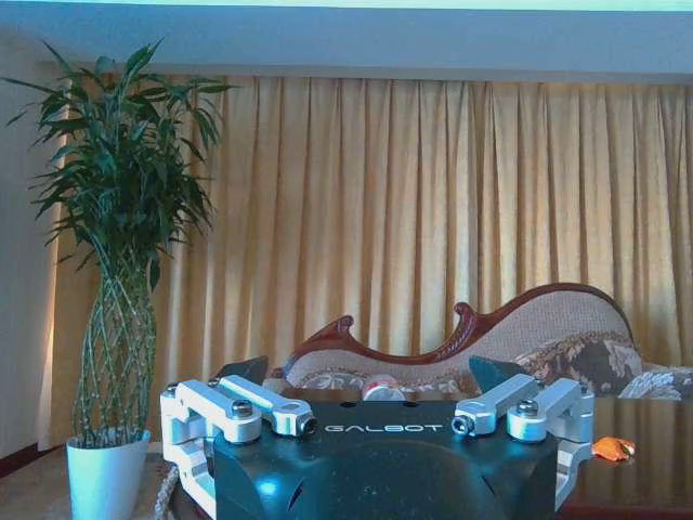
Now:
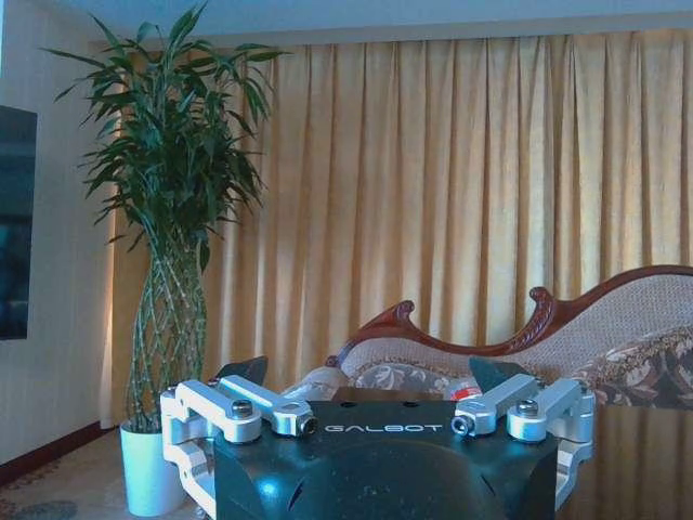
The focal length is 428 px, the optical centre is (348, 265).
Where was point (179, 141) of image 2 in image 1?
[132, 166]
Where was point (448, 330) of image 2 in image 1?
[386, 342]
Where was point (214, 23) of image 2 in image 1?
[166, 53]
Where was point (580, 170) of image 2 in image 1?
[499, 199]
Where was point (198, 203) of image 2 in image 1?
[150, 224]
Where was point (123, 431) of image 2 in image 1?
[71, 448]
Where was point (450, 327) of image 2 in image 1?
[388, 339]
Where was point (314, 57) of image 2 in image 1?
[262, 89]
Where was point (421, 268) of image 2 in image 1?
[361, 285]
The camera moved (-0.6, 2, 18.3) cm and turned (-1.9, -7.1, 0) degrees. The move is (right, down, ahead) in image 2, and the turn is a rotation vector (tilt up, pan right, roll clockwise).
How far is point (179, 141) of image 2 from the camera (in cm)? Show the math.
Match in image 1: (132, 166)
Lens distortion: small
Without the rotation = (132, 166) rotated by (1.9, 7.1, 0) degrees = (194, 157)
Parallax in y = 157 − 141 = 16 px
Pixels from centre = 157 − 265 = -108 px
Depth = (focal length × move down − pixels from centre × move ahead) ÷ parallax = (428 × 2 − (-108) × 18.3) ÷ 16 = (856 − (-1976.4)) ÷ 16 = 2832.4 ÷ 16 = 177.0 cm
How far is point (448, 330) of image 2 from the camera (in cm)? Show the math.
Match in image 1: (386, 342)
Lens distortion: small
Without the rotation = (386, 342) rotated by (1.9, 7.1, 0) degrees = (440, 329)
Parallax in x = 440 − 448 = -8 px, too small to triangulate
Estimated depth ≈ 236.1 cm
